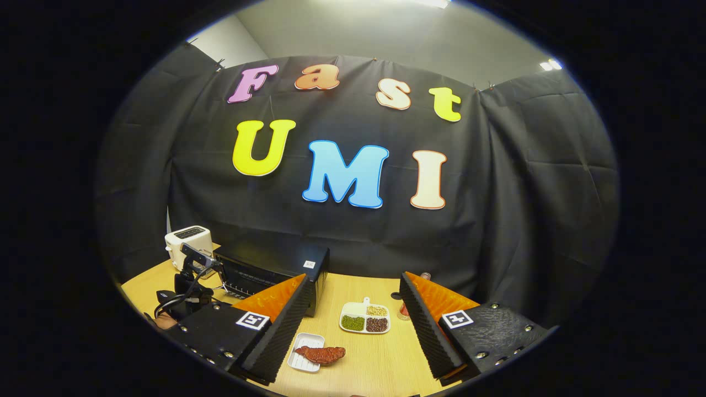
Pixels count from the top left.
<question>Give me the depth of pixel (x=237, y=119). (in cm) No need to be exact.</question>
<answer>64 cm</answer>
<question>Less than 50 cm between the lens and pixel (x=351, y=110)? (Y/N)</question>
<answer>N</answer>
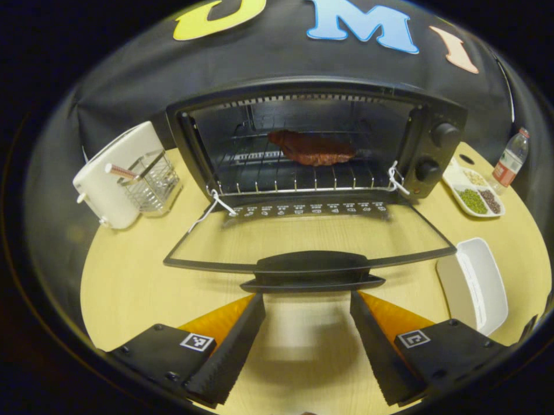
<question>Give me the depth of pixel (x=167, y=159). (in cm) No need to be exact.</question>
<answer>33 cm</answer>
<question>Less than 10 cm between the lens and pixel (x=286, y=197)? (Y/N)</question>
<answer>N</answer>
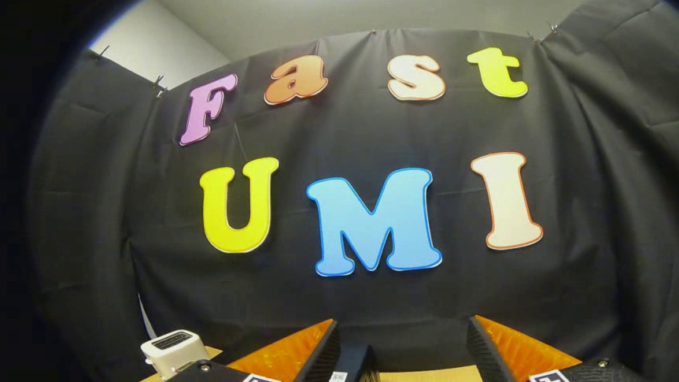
<question>Give me the depth of pixel (x=215, y=120). (in cm) No need to be exact.</question>
<answer>83 cm</answer>
<question>Less than 100 cm between the lens and pixel (x=246, y=311)? (Y/N)</question>
<answer>Y</answer>
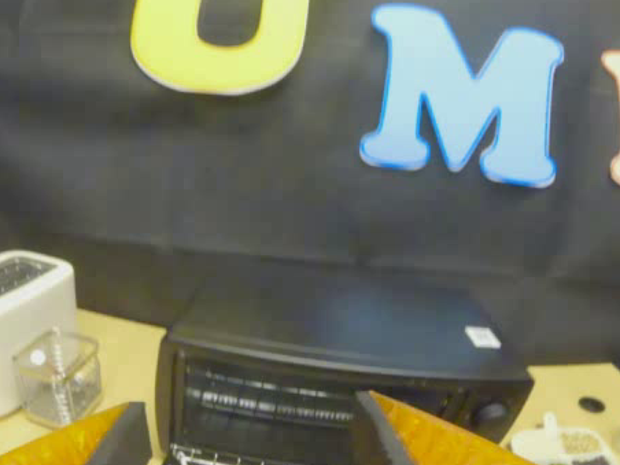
<question>Give me the depth of pixel (x=597, y=62). (in cm) No need to be exact.</question>
<answer>66 cm</answer>
<question>Less than 100 cm between the lens and pixel (x=451, y=253)? (Y/N)</question>
<answer>Y</answer>
